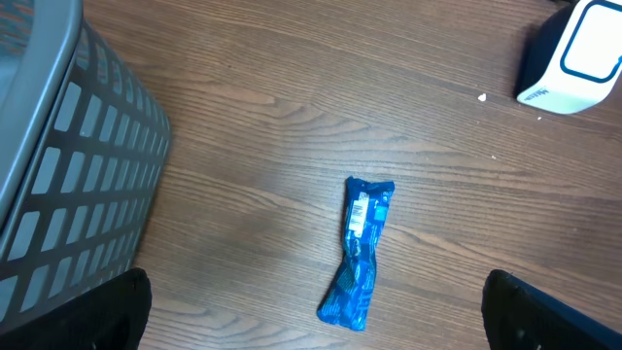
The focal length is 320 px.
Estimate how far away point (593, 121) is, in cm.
45.1
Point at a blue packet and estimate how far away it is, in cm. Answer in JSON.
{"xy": [344, 307], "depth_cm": 38.2}
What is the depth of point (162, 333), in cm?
39.2
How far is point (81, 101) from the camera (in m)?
0.181
